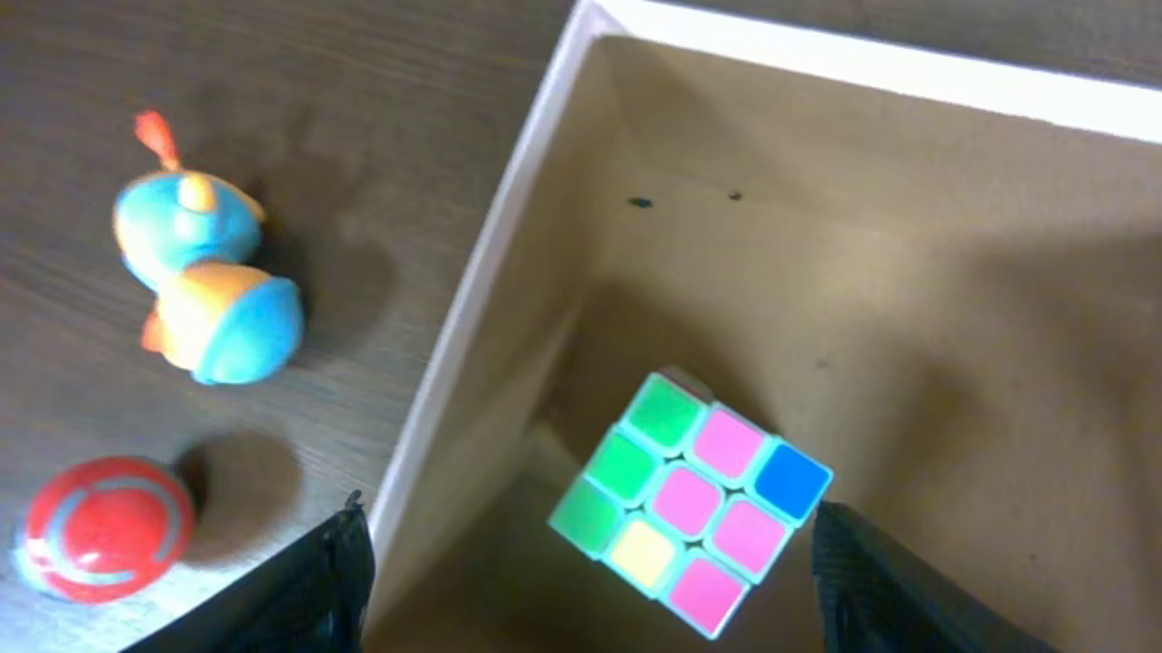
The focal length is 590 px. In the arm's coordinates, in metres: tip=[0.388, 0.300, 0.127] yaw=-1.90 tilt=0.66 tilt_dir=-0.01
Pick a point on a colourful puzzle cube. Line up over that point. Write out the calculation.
Colourful puzzle cube: at (696, 492)
Where the gripper would land: (637, 497)
Offset right in the image ≈ 0.016 m
Offset up in the image ≈ 0.002 m
Image right, in the arm's axes = (cos(yaw), sin(yaw)) = (cos(-1.90), sin(-1.90)) = (-0.323, -0.946)
Image up, in the arm's axes = (-sin(yaw), cos(yaw)) = (0.946, -0.323)
Move = offset right * image right + offset up * image up = 0.016 * (-0.323, -0.946) + 0.002 * (0.946, -0.323) = (-0.003, -0.016) m
Target = tip + move = (0.388, 0.300) + (-0.003, -0.016) = (0.385, 0.284) m
Distance to move = sqrt((-0.003)^2 + (-0.016)^2) = 0.016 m
Lined up to begin with (within 0.02 m)? 0.016 < 0.02, so yes
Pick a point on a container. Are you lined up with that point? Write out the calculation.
Container: at (828, 218)
Where the gripper would land: (637, 497)
Offset right in the image ≈ 0.066 m
Offset up in the image ≈ 0.099 m
Image right, in the arm's axes = (cos(yaw), sin(yaw)) = (cos(-1.90), sin(-1.90)) = (-0.323, -0.946)
Image up, in the arm's axes = (-sin(yaw), cos(yaw)) = (0.946, -0.323)
Move = offset right * image right + offset up * image up = 0.066 * (-0.323, -0.946) + 0.099 * (0.946, -0.323) = (0.072, -0.094) m
Target = tip + move = (0.388, 0.300) + (0.072, -0.094) = (0.460, 0.206) m
Distance to move = sqrt(0.072^2 + (-0.094)^2) = 0.118 m
Lined up (within 0.02 m)? 0.118 >= 0.02, so no
